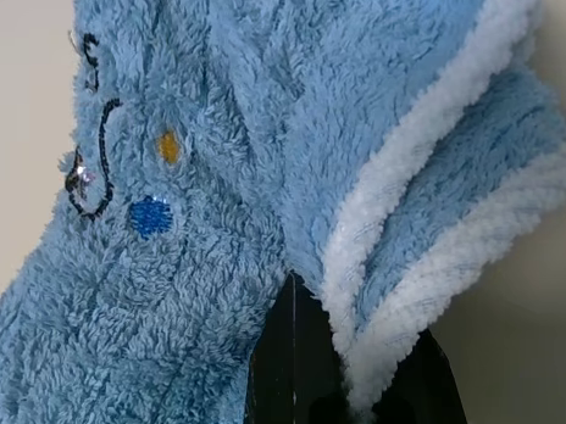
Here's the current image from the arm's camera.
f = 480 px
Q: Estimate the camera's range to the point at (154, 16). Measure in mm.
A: 128 mm
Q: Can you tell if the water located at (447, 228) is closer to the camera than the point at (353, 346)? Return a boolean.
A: can't see any water
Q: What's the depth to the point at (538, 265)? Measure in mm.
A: 131 mm
